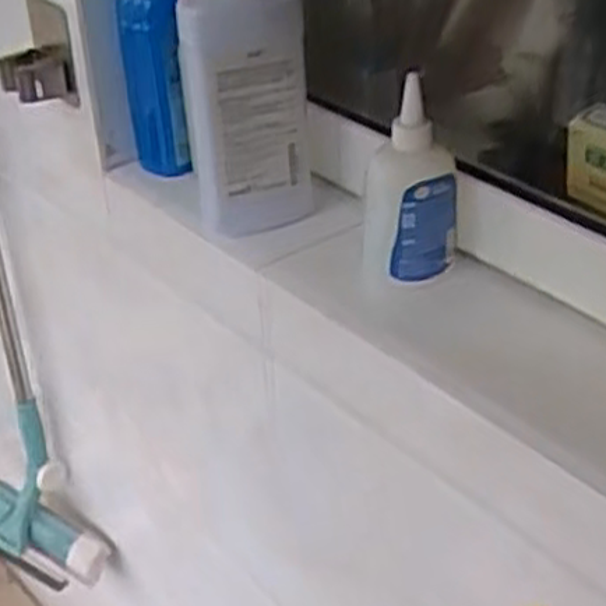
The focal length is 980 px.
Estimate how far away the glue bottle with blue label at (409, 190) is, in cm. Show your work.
Opposite edges: (411, 71), (409, 284)
Real size ≈ 14.6 cm
Size in the image = √((411 - 409)² + (284 - 71)²) = 213 px
Depth = focal length × real size / size in the image = 980 × 14.6 / 213 = 67.2 cm
